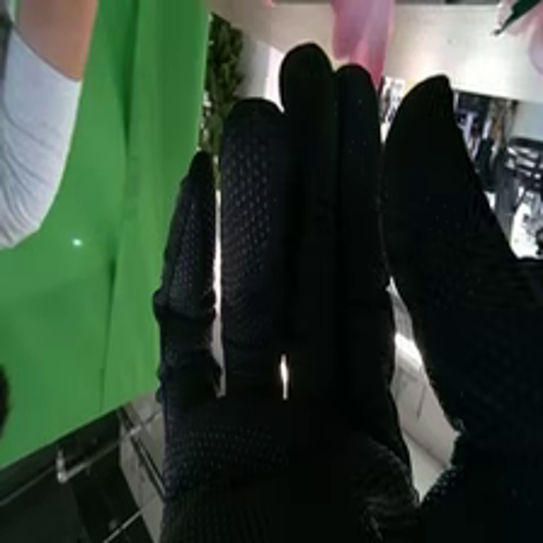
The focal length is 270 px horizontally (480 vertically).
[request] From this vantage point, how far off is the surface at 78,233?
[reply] Roughly 109.1 cm.
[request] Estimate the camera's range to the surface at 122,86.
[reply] 103.2 cm or so.
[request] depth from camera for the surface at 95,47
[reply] Roughly 94.7 cm.
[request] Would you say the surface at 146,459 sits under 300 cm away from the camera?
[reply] Yes
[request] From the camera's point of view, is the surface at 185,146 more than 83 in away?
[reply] No
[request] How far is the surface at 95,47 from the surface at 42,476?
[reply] My estimate is 235.6 cm.
